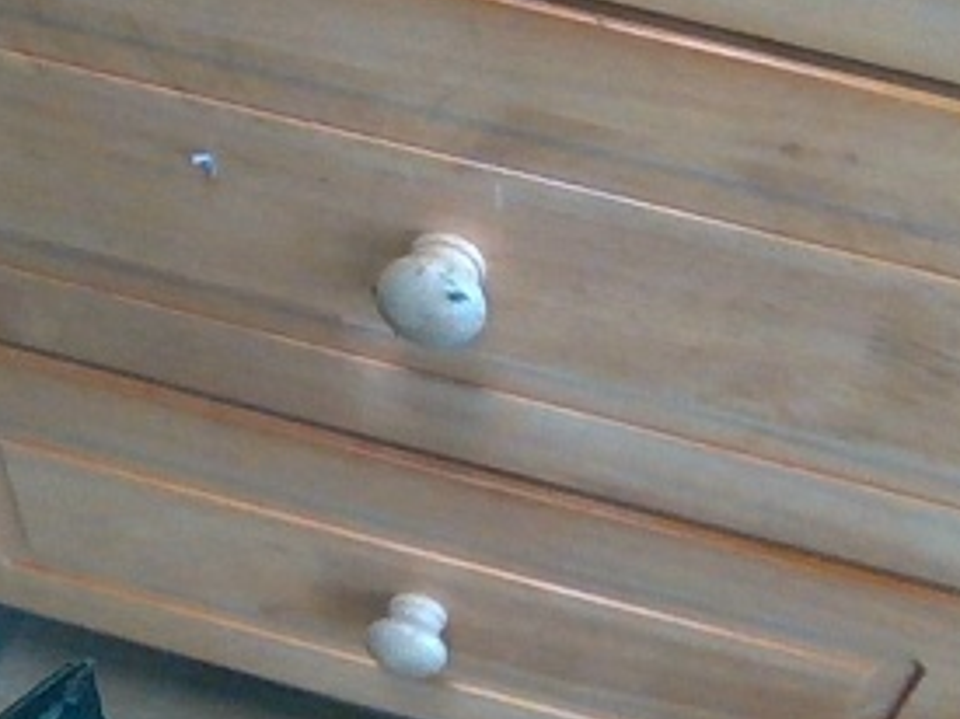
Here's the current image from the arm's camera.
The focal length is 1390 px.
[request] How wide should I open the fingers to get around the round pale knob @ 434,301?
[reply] 2.5 cm
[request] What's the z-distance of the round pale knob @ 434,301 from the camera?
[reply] 31.0 cm
